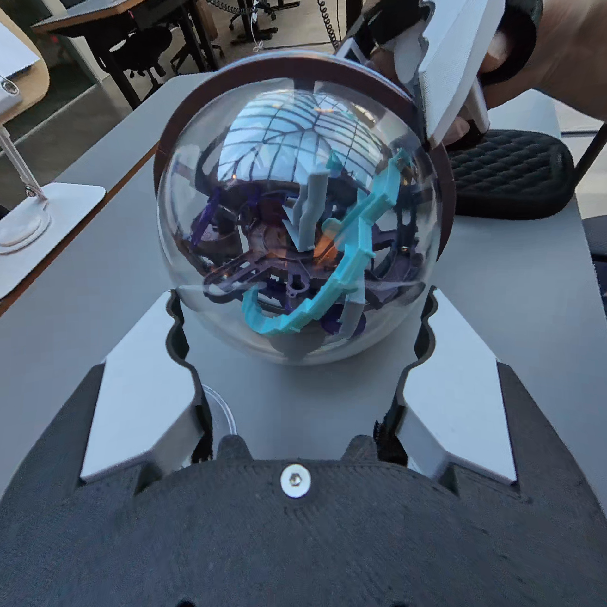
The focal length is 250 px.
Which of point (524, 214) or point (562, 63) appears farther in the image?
point (524, 214)

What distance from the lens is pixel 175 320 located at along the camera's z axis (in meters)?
0.100

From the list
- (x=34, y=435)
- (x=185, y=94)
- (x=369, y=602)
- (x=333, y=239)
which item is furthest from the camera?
(x=185, y=94)

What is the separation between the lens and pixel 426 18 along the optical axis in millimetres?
122

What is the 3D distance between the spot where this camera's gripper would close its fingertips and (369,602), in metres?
0.130

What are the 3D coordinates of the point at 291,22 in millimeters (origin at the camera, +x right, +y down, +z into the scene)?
(-163, -3655, 3317)

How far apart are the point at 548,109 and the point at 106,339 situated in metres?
0.582

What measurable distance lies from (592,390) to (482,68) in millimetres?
205

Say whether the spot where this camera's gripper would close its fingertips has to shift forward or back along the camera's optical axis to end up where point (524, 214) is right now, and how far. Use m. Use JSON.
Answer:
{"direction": "forward", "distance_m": 0.086}

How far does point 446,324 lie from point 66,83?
18.174ft

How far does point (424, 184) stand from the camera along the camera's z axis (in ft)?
0.353

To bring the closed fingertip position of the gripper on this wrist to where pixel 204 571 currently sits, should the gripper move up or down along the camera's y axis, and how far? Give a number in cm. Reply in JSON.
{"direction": "down", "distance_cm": 5.6}

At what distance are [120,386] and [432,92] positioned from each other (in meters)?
0.142

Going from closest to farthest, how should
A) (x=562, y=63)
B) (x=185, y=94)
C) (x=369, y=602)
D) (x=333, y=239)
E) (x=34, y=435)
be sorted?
(x=369, y=602)
(x=333, y=239)
(x=562, y=63)
(x=34, y=435)
(x=185, y=94)

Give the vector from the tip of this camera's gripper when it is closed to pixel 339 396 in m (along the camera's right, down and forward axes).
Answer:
(0.028, 0.085, 0.041)

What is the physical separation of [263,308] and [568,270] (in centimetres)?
25.9

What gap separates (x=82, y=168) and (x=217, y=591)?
2.136ft

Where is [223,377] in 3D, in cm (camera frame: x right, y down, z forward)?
(-6.8, 6.4, 21.8)

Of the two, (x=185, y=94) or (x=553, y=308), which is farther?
(x=185, y=94)

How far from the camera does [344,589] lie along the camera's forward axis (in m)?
0.038

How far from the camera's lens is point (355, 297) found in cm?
10.2

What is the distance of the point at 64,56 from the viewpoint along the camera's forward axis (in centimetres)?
339.3

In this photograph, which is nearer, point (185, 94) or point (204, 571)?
point (204, 571)

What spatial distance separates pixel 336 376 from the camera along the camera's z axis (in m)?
0.201

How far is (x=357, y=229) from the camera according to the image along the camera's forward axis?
3.84 inches

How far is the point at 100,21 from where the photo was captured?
1626 millimetres

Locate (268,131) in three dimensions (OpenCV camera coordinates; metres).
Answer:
(-0.013, -0.065, 0.097)
